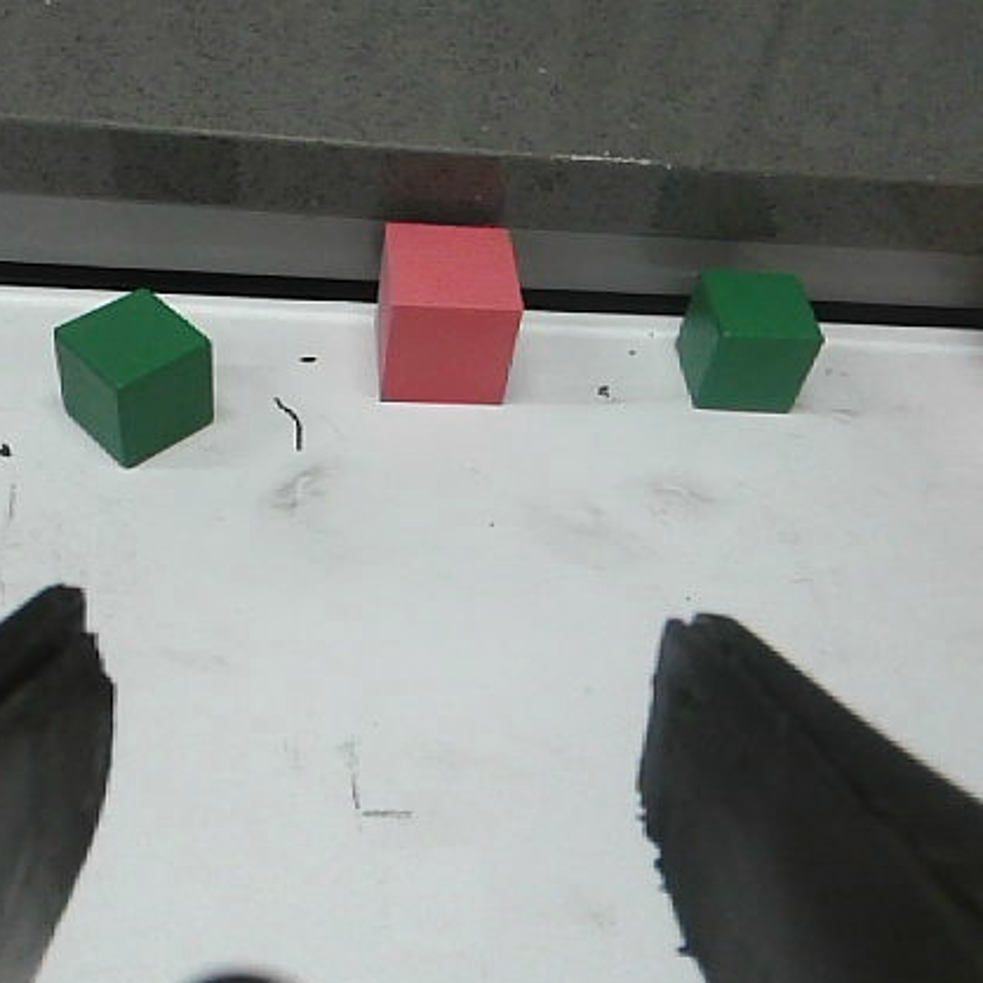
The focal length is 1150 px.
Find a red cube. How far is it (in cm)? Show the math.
Pixel: (450, 281)
Endpoints: (444, 400), (454, 226)
Span in pixels = √((454 - 444)² + (400 - 226)²) = 174 px
Actual span ≈ 8.2 cm
Depth = focal length × actual span / span in pixels = 1150 × 8.2 / 174 = 54.2 cm
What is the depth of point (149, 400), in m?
0.48
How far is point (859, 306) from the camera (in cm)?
61.8
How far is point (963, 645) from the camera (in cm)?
47.9
